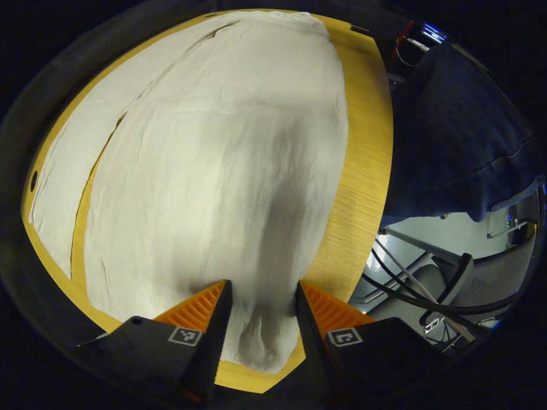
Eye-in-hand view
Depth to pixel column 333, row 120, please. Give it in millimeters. 157mm
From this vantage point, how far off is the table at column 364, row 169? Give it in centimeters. 15.8cm
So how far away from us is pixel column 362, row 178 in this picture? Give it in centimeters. 15.6cm
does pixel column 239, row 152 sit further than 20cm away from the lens no
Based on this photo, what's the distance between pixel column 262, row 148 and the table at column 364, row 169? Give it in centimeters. 9.5cm
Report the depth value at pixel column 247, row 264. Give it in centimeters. 14.1cm
